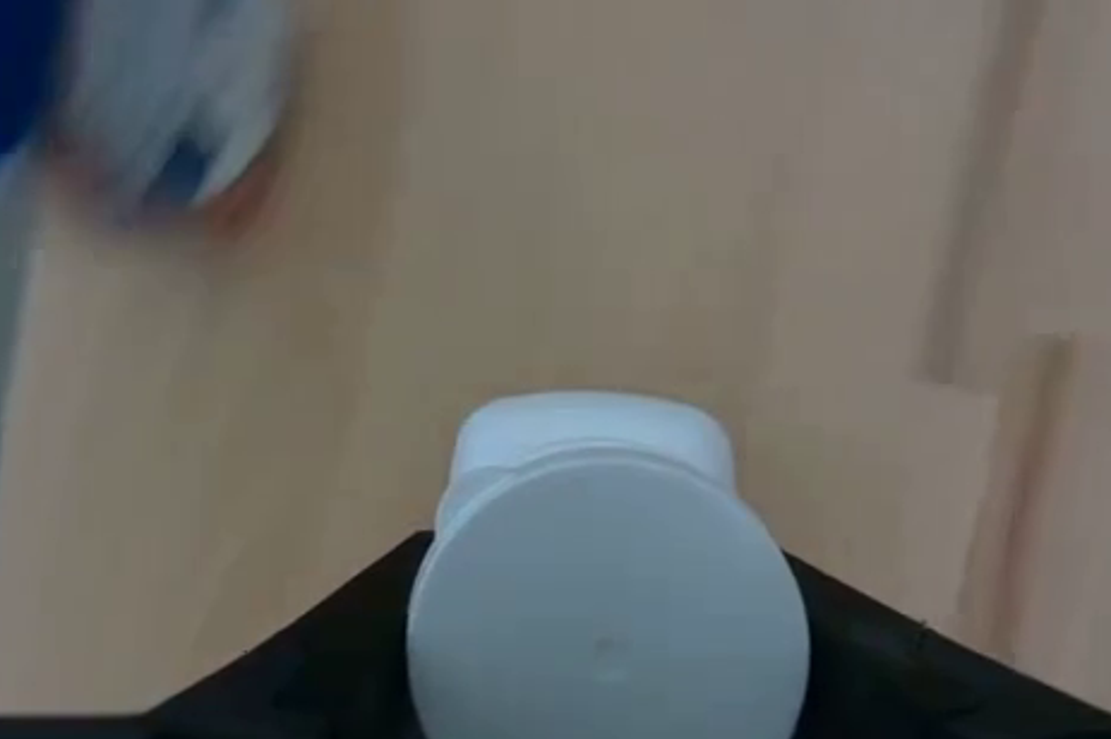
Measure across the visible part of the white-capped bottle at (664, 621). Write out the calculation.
Physical size: about 3.9 cm
Edges: (409, 621), (805, 621)
Size in the image = 805 - 409 = 396 px
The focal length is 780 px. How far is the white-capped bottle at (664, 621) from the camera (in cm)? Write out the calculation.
Depth = focal length * physical size / size in the image = 780 * 3.9 / 396 = 7.7 cm
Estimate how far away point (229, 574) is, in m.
0.17
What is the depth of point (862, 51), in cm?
29.3
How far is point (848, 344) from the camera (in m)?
0.30
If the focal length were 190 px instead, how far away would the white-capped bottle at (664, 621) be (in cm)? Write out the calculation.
Depth = focal length * physical size / size in the image = 190 * 3.9 / 396 = 1.9 cm
